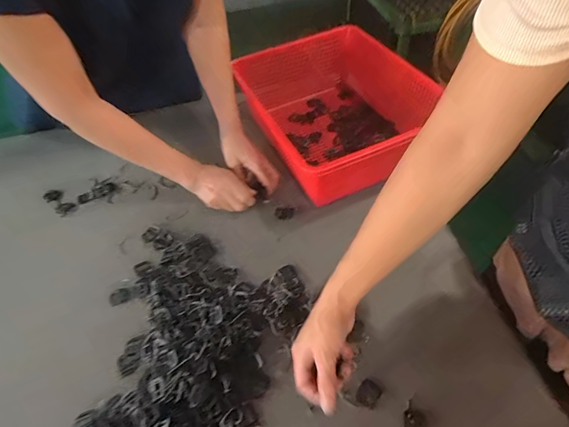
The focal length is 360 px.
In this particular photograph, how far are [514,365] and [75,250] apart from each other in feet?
2.263

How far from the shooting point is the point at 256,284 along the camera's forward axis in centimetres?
56.6

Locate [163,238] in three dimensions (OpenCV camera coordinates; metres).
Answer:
(-0.211, 0.044, 0.630)

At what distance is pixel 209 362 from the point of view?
0.480m

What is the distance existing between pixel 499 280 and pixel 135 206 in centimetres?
63.2

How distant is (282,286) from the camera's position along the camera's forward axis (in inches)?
22.01

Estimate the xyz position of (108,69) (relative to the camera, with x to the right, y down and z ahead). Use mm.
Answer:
(-307, -251, 633)

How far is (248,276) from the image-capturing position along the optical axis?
1.894ft

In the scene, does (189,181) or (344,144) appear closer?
(189,181)

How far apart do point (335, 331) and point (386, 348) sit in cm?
13.1

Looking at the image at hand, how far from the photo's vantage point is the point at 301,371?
1.365ft

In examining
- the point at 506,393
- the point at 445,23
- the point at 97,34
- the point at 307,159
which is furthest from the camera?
the point at 445,23

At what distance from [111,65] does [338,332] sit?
566mm

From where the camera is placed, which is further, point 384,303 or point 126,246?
point 126,246

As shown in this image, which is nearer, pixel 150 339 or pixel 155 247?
pixel 150 339

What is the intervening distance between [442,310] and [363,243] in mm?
219

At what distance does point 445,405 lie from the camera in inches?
17.64

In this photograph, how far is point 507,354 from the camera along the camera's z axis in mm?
468

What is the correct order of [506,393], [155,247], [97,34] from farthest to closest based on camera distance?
[155,247]
[97,34]
[506,393]

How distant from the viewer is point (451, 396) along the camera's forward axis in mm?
453

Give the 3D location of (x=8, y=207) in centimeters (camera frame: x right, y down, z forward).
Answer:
(-62.1, -1.4, 81.7)

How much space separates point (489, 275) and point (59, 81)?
0.720 meters

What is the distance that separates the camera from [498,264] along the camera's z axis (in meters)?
0.553
